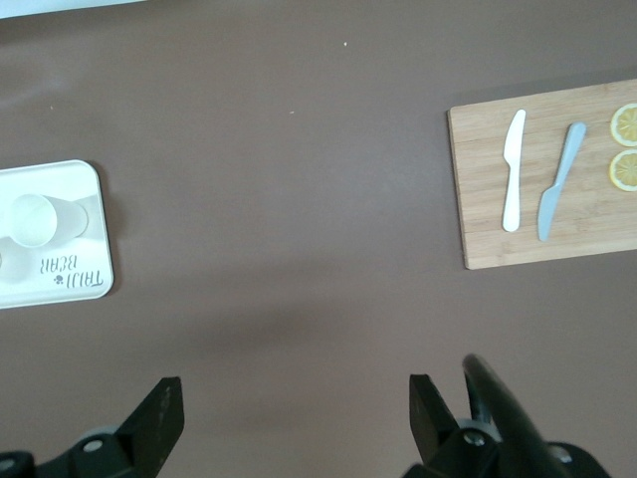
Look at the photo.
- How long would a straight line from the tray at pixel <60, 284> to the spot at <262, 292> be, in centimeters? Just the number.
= 33.4
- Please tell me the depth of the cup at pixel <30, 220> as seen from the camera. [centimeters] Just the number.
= 55.7
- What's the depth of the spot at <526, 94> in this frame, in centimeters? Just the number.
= 55.8
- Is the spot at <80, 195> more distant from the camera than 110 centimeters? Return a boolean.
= False
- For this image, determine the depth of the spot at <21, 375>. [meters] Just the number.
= 0.641
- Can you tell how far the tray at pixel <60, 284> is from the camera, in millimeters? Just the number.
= 623
